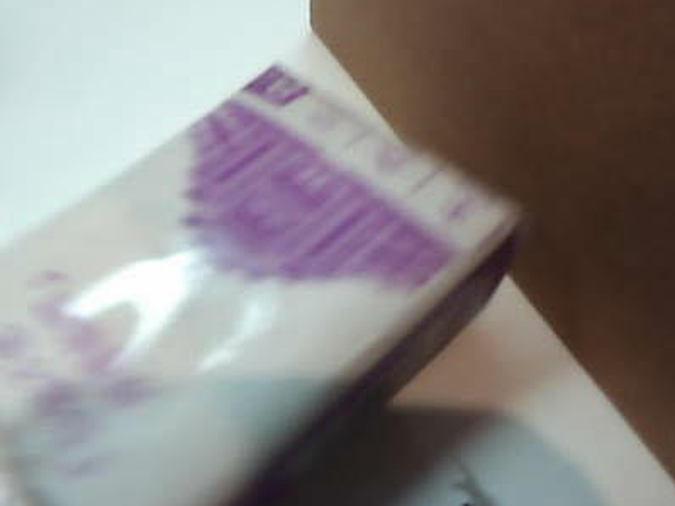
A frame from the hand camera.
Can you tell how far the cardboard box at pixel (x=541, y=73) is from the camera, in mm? 118
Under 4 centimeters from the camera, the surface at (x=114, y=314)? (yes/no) No
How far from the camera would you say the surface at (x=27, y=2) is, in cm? 17.9
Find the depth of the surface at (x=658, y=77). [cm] 9.9
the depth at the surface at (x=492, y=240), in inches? 4.2
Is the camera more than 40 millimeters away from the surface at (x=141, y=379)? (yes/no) Yes
